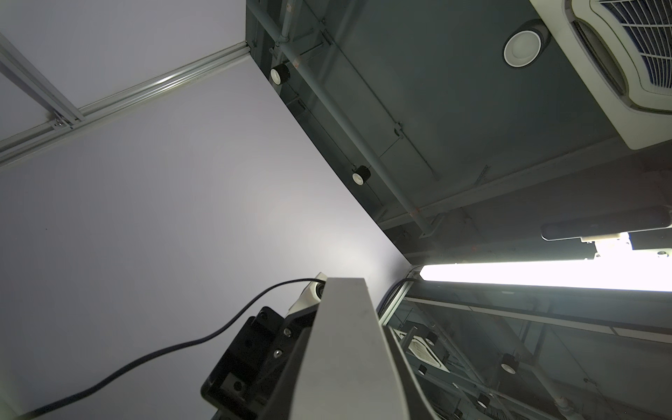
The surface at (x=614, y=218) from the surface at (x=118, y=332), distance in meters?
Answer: The surface at (x=118, y=332) lies at a distance from the surface at (x=614, y=218) of about 1.059 m.
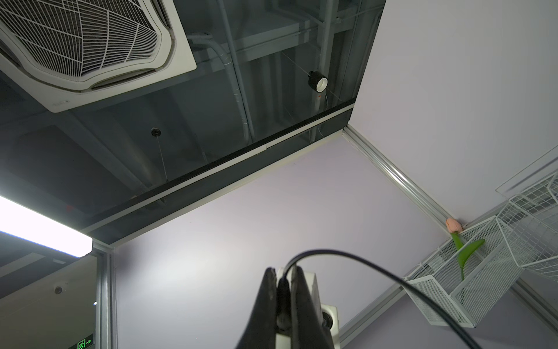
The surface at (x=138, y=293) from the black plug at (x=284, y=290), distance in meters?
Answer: The black plug at (x=284, y=290) lies at a distance from the surface at (x=138, y=293) of about 0.729 m.
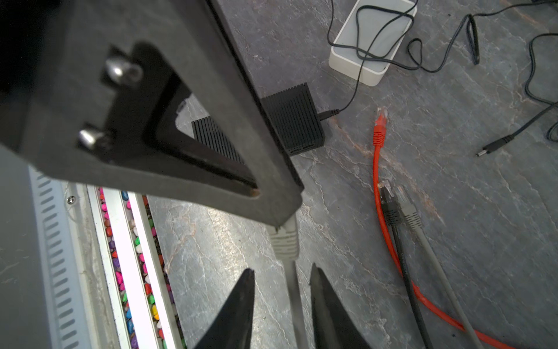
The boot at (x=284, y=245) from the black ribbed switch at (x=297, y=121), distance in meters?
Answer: The black ribbed switch at (x=297, y=121) lies at a distance from the boot at (x=284, y=245) of about 0.157 m.
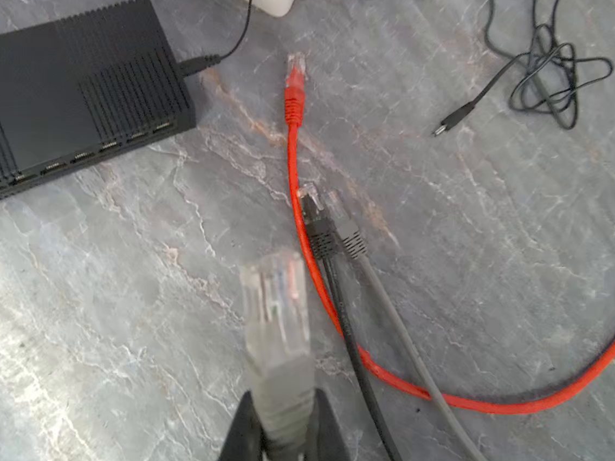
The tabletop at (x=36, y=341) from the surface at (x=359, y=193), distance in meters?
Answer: The surface at (x=359, y=193) lies at a distance from the tabletop at (x=36, y=341) of about 0.199 m.
